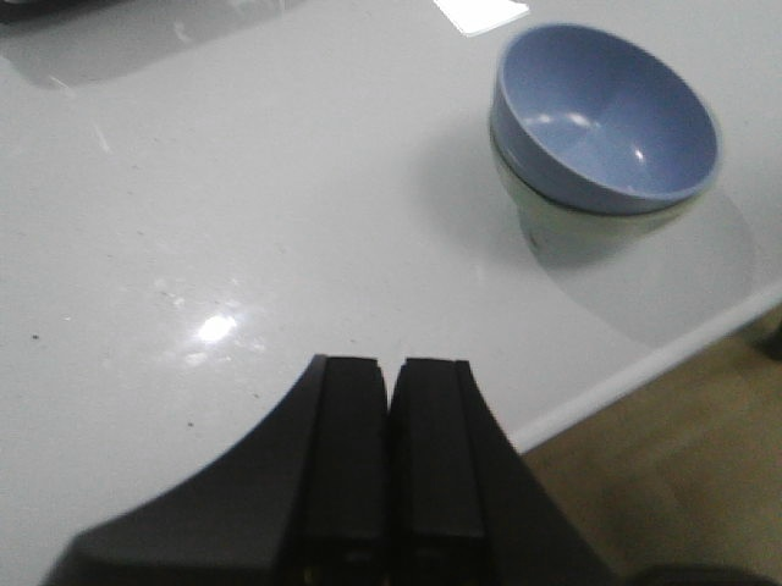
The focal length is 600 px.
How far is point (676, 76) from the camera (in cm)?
37.2
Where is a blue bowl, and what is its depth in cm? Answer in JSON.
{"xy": [595, 122], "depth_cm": 40.1}
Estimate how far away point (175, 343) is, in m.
0.356
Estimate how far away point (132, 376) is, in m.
0.345
